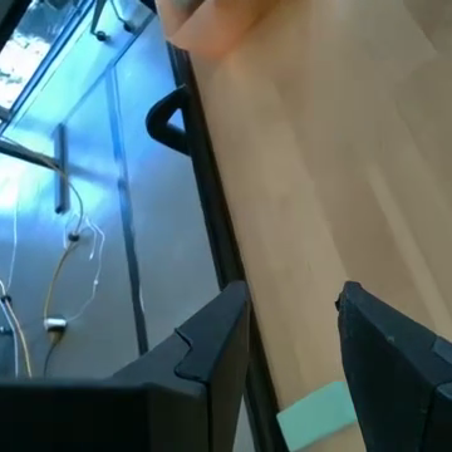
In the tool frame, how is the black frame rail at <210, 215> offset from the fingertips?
It's 61 millimetres to the left, 77 millimetres down and 316 millimetres forward.

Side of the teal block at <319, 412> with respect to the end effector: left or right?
Pretty sure it's right.

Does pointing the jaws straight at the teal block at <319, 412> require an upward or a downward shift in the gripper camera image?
Down, toward the teal block at <319, 412>.

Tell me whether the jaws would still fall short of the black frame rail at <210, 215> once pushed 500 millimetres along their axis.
no

